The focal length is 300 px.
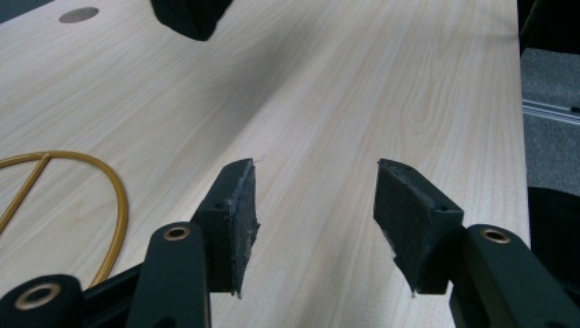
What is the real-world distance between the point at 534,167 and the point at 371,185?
1.15 meters

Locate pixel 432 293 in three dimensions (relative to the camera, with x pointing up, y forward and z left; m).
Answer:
(-0.034, 0.078, -0.038)

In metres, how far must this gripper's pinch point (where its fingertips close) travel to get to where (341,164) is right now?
0.09

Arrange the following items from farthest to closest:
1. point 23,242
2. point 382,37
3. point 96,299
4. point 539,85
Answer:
1. point 539,85
2. point 382,37
3. point 23,242
4. point 96,299

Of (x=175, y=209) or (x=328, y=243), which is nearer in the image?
(x=328, y=243)

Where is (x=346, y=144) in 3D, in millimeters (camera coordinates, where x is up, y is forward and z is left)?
(15, 215, -41)

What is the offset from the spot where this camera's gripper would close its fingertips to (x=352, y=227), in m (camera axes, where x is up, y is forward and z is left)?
(-0.029, 0.059, -0.026)

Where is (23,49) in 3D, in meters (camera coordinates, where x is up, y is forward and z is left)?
(0.131, 0.338, 0.305)

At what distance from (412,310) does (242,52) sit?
0.887 ft

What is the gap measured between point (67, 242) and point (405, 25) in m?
0.36

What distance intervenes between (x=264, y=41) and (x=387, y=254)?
0.25 m

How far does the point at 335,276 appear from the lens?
15.5 cm

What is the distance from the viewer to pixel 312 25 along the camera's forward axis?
33.8 cm

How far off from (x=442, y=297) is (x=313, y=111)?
15.4 centimetres

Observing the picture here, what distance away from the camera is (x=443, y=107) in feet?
0.77

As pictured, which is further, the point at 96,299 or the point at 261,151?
the point at 261,151

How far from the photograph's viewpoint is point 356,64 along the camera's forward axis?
280 mm

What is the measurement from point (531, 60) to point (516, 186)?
169.0 cm

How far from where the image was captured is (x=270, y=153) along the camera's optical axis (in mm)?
213

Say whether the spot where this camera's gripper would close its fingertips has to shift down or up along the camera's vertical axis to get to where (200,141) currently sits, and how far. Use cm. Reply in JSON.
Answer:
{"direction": "up", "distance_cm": 2.5}

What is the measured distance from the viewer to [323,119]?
23.3cm

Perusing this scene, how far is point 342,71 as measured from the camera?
27.4cm

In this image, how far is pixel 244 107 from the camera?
248 mm

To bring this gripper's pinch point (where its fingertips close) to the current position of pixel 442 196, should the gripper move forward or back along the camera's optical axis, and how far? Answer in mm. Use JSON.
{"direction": "back", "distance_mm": 35}

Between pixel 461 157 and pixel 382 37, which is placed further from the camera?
pixel 382 37

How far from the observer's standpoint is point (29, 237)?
0.590ft

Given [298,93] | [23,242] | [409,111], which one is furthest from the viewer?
[298,93]
